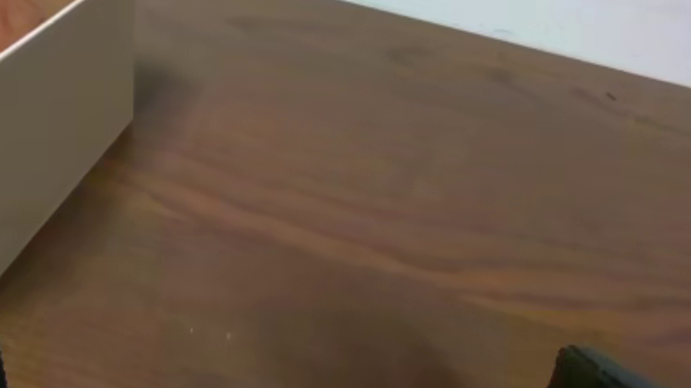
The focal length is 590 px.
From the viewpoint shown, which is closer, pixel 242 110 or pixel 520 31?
pixel 242 110

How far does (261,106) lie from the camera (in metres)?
0.402

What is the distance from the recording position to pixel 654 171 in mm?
450

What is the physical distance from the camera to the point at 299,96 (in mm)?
423

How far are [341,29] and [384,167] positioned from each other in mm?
198

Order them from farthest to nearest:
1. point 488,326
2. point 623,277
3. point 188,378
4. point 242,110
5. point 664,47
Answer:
point 664,47, point 242,110, point 623,277, point 488,326, point 188,378

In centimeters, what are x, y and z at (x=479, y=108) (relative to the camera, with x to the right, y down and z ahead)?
(10.2, -6.7, 46.6)

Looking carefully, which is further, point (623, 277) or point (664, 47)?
point (664, 47)

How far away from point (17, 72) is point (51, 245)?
9.1cm

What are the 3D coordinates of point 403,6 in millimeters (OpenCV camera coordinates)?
(56, -184, 574)

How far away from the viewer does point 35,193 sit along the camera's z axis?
0.262 metres

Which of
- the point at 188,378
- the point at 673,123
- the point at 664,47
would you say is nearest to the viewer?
the point at 188,378

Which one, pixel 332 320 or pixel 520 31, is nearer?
pixel 332 320

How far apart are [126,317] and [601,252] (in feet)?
0.890

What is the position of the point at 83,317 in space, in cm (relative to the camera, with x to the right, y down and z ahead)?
(-11.5, 5.5, 24.7)

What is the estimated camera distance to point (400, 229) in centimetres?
33.9

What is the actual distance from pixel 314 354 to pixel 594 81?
410mm

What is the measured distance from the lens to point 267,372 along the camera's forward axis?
0.818 feet

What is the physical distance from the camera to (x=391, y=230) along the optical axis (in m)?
0.336

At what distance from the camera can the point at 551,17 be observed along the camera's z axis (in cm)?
56.6

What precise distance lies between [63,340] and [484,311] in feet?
0.657

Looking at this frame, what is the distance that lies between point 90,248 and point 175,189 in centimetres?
6.1

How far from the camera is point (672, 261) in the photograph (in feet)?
1.221
